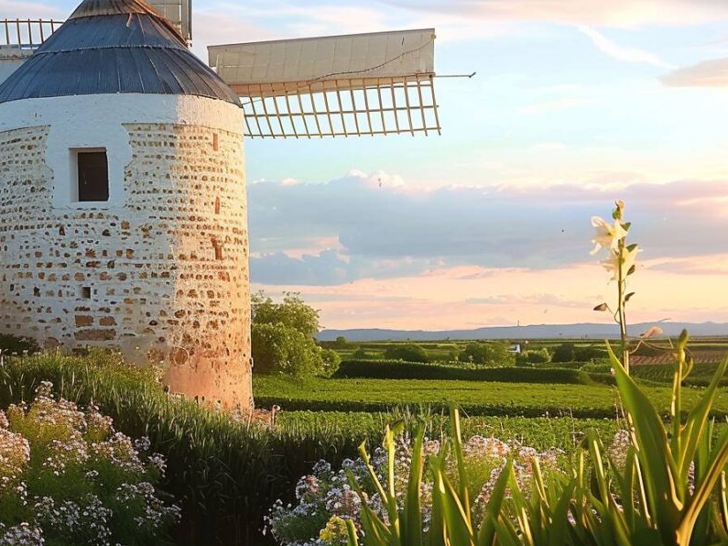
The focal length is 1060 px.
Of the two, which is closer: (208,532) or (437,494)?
(437,494)

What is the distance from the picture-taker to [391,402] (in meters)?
22.3

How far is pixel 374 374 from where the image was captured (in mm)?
33128

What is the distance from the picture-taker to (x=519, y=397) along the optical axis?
24.1 meters

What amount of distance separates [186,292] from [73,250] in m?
1.80

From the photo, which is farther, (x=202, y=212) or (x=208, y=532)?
(x=202, y=212)

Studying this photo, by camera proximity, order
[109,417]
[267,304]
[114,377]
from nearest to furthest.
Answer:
[109,417] → [114,377] → [267,304]

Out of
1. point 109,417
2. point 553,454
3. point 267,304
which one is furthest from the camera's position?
point 267,304

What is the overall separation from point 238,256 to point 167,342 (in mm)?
2068

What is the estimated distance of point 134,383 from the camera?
42.5 feet

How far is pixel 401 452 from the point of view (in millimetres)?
8425

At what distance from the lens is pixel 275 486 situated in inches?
406

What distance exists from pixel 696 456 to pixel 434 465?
3.35 feet

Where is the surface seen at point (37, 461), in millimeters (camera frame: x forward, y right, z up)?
(9084, -2851, -1643)

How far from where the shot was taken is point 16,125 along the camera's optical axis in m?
16.3

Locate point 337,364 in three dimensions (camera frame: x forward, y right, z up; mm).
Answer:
(33217, -840, -2863)

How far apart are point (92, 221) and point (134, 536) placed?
752 cm

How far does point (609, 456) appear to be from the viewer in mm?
6816

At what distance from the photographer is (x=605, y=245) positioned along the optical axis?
350cm

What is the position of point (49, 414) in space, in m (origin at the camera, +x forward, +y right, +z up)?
(9.68, -2.92, -1.32)

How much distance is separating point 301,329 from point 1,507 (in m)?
23.8

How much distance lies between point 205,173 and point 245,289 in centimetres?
216

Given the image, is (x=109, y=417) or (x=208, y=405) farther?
(x=208, y=405)
